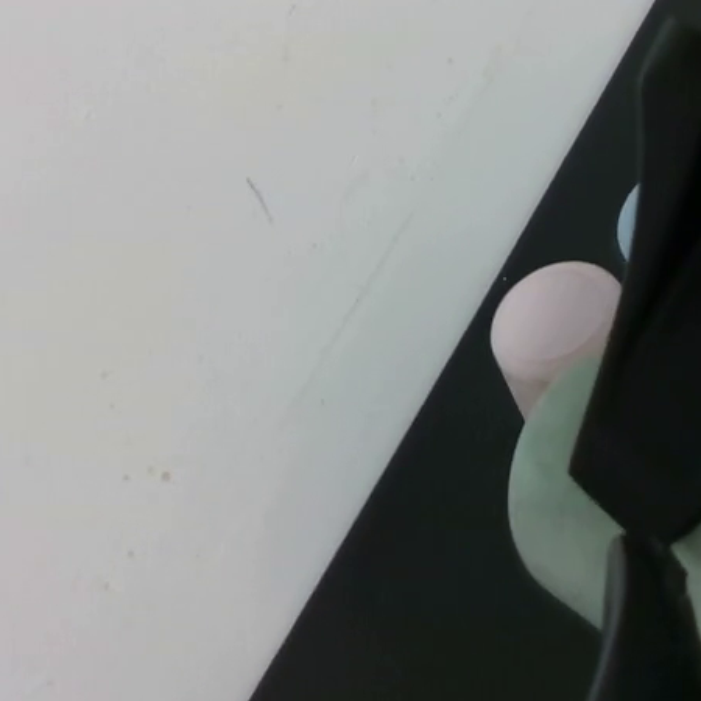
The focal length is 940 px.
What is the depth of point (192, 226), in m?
0.474
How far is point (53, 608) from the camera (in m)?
0.456
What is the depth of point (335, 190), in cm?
53.7
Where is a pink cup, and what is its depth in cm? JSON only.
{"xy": [549, 315], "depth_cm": 39.9}
